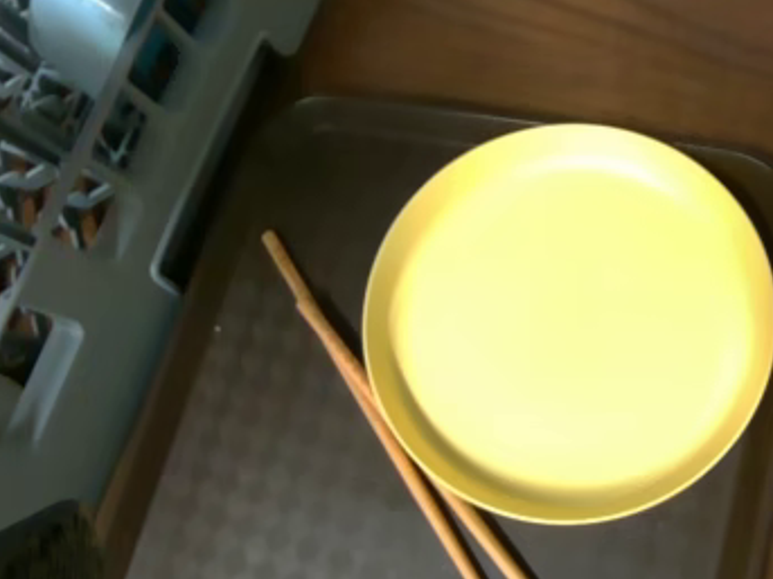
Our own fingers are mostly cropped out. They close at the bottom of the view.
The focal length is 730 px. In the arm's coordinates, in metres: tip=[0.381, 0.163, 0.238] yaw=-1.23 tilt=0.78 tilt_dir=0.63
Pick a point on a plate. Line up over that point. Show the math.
Plate: at (571, 312)
Going straight down, the gripper lands at: (599, 548)
Offset right in the picture ~ -0.008 m
Offset up in the picture ~ 0.107 m
Picture right, in the arm's axes = (cos(yaw), sin(yaw)) = (cos(-1.23), sin(-1.23)) = (0.334, -0.942)
Picture up, in the arm's axes = (-sin(yaw), cos(yaw)) = (0.942, 0.334)
Move = offset right * picture right + offset up * picture up = -0.008 * (0.334, -0.942) + 0.107 * (0.942, 0.334) = (0.098, 0.043) m
Goal = tip + move = (0.381, 0.163) + (0.098, 0.043) = (0.479, 0.206) m
Length of the move = sqrt(0.098**2 + 0.043**2) = 0.107 m
Lined up before the move (within 0.02 m)? 0.107 >= 0.02, so no
